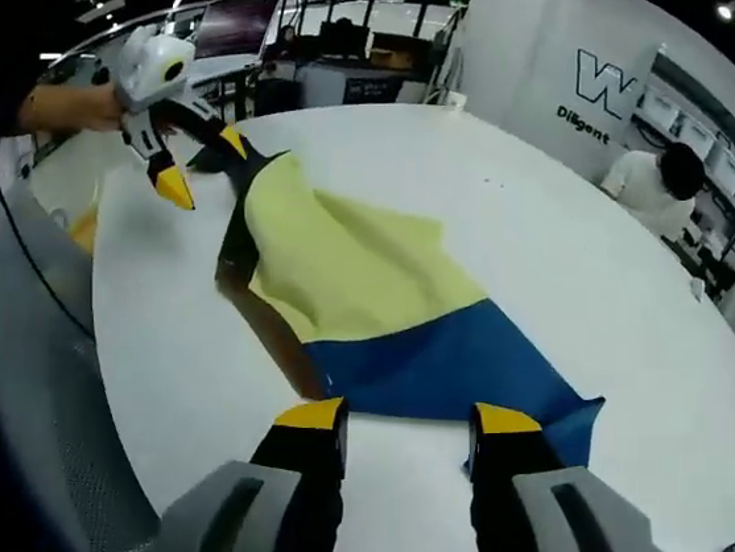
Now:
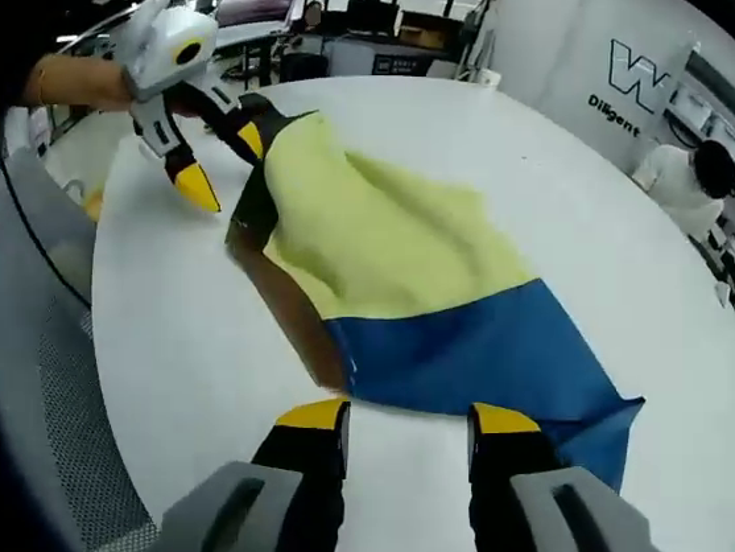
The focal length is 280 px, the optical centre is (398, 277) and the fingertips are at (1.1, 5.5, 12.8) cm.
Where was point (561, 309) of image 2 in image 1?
[511, 324]
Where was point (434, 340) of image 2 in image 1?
[398, 356]
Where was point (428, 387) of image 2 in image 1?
[401, 396]
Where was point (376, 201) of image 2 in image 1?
[343, 237]
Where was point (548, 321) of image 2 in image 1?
[499, 335]
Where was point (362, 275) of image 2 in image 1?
[334, 303]
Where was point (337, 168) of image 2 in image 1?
[307, 207]
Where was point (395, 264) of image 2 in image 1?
[361, 294]
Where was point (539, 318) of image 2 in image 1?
[490, 333]
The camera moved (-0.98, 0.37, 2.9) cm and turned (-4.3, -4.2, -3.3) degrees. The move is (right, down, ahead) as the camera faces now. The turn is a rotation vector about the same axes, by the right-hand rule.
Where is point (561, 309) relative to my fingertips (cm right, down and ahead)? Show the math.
Same point in image 1: (511, 324)
Lens distortion: too large to triangulate
Depth ≈ 16.8 cm
Right of the camera ≈ 11.2 cm
Down from the camera ≈ 2.2 cm
From the fingertips = (right, down, depth) − fingertips = (11.2, 2.2, 16.8) − (1.1, 5.5, 12.8) = (10.1, -3.3, 4.0) cm
Would the fingertips close on that exact spot? no
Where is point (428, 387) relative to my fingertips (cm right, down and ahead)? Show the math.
Same point in image 1: (401, 396)
Lens distortion: too large to triangulate
Depth ≈ 14.0 cm
Right of the camera ≈ 1.6 cm
Down from the camera ≈ 5.9 cm
From the fingertips = (right, down, depth) − fingertips = (1.6, 5.9, 14.0) − (1.1, 5.5, 12.8) = (0.5, 0.4, 1.2) cm
Would the fingertips close on that exact spot? maybe
